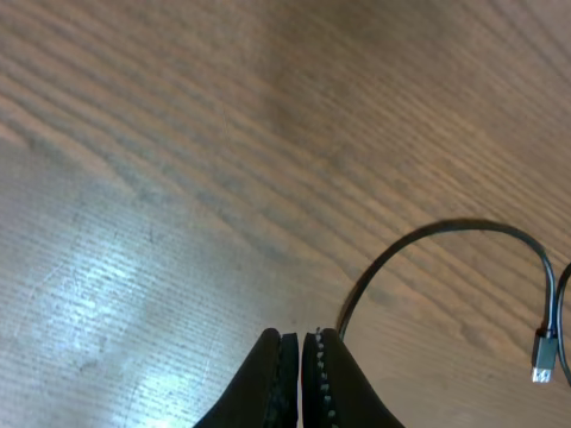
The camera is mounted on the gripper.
Along the camera's viewing axis, the surface at (408,150) is 24.6cm out.
The camera is separated from the surface at (325,216) by 24.5cm.
The distance from the surface at (408,150) to the surface at (462,144) is 3.9cm.
By my estimate, the surface at (277,219) is 24.1cm from the camera.
